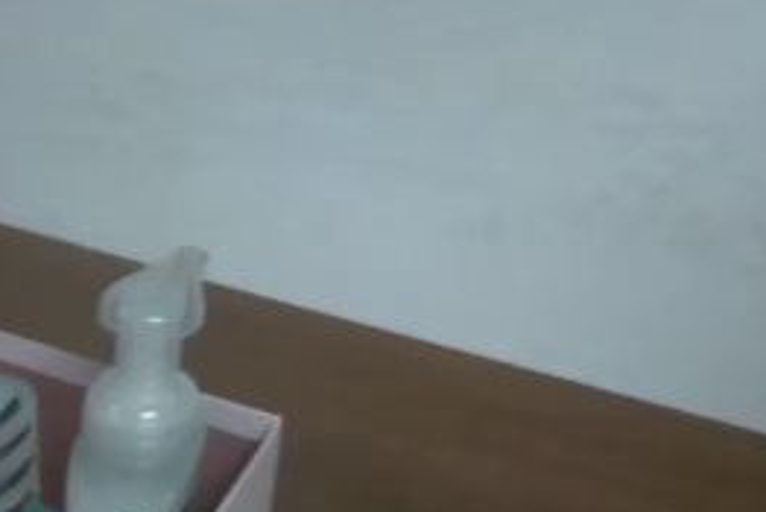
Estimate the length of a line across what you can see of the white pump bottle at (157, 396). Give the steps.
Real span: about 3.9 cm
Endpoints: (93, 384), (199, 405)
Span in pixels = sqrt((199 - 93)^2 + (405 - 384)^2) = 108 px
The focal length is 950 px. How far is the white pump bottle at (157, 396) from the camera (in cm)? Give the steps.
Depth = focal length * real span / span in pixels = 950 * 3.9 / 108 = 34.3 cm
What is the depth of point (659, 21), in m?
0.575
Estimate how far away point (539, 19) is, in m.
0.595
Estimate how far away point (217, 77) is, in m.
0.667
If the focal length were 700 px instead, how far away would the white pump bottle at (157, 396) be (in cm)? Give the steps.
Depth = focal length * real span / span in pixels = 700 * 3.9 / 108 = 25.3 cm
